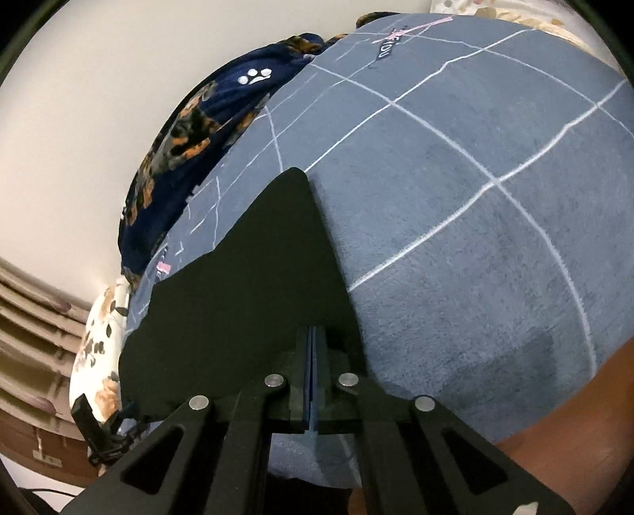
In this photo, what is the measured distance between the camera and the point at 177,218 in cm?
48.0

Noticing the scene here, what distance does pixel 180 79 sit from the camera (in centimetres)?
38.1

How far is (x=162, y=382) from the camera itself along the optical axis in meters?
0.232

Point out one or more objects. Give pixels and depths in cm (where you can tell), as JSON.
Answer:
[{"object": "floral pillow", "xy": [99, 345]}, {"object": "pants", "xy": [246, 301], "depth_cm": 17.2}]

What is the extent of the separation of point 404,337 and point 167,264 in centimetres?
45.6

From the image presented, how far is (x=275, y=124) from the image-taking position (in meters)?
0.300

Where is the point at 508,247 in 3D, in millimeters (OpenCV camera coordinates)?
(80, -9, 78)

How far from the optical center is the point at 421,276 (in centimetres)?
10.2

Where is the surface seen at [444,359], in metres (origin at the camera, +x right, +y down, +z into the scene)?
(0.051, 0.035, 0.082)

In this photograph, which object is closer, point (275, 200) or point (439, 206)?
point (439, 206)

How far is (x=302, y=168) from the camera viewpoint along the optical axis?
7.92 inches

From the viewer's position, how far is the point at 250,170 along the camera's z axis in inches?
11.27

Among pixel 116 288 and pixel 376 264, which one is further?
pixel 116 288

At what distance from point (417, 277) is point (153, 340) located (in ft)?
1.138

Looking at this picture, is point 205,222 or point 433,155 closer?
point 433,155

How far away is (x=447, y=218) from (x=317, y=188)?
102mm

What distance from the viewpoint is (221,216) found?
0.291 m

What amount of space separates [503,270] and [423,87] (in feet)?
0.519
